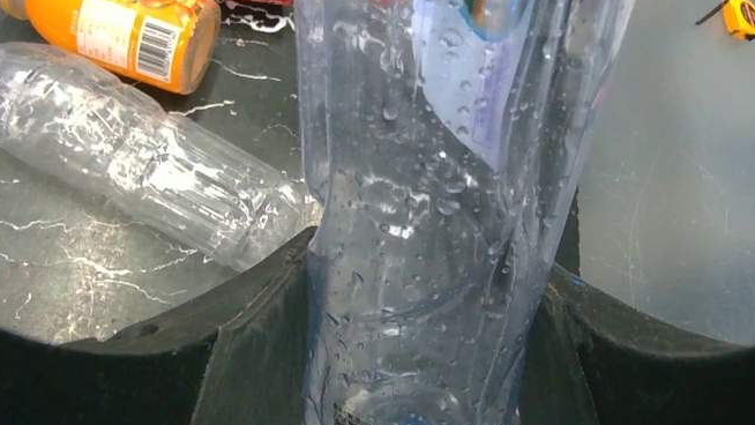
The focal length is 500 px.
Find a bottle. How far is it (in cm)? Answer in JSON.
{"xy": [75, 121], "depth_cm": 26.3}
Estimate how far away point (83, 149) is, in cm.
27.0
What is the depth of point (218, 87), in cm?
34.7
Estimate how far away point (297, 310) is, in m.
0.113
